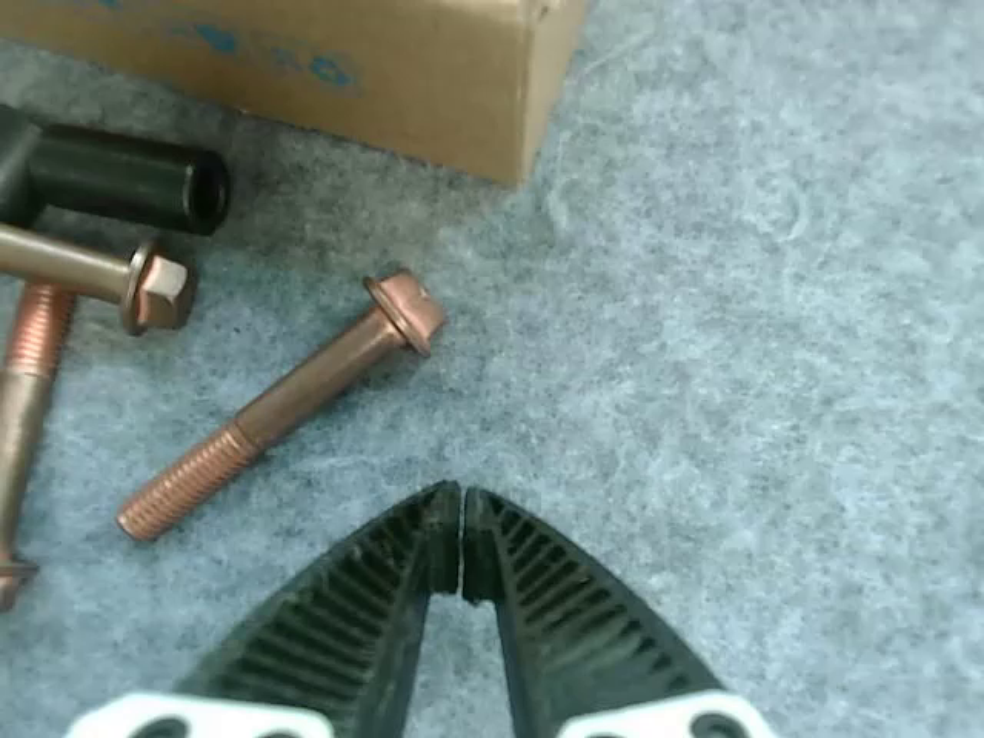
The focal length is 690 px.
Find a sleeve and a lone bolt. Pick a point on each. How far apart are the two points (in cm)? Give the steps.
Sleeve: at (132, 179), depth ≈ 14.3 cm
Lone bolt: at (283, 402), depth ≈ 13.9 cm
Offset in the image plane ≈ 5.6 cm
Depth offset = 14.3 - 13.9 = 0.4 cm
Straight-line distance = √(offset in the image plane² + depth offset²) = √(5.6² + 0.4²) = 5.6 cm
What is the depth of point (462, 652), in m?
0.135
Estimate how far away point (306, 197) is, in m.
0.158
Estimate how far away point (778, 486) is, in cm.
14.2
